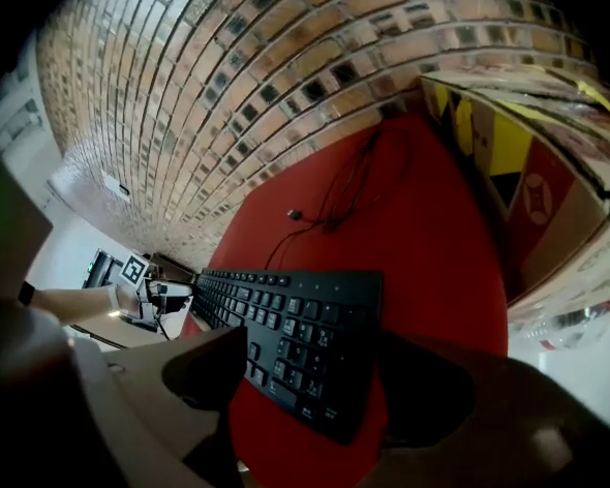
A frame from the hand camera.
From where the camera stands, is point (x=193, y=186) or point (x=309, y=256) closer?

point (x=309, y=256)

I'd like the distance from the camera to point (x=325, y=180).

roughly 282mm

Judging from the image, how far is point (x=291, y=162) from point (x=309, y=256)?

roughly 383mm

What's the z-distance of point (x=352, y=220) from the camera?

roughly 187mm

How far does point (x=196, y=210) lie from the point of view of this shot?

roughly 816mm

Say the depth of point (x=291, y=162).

roughly 463mm

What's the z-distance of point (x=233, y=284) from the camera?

roughly 221mm

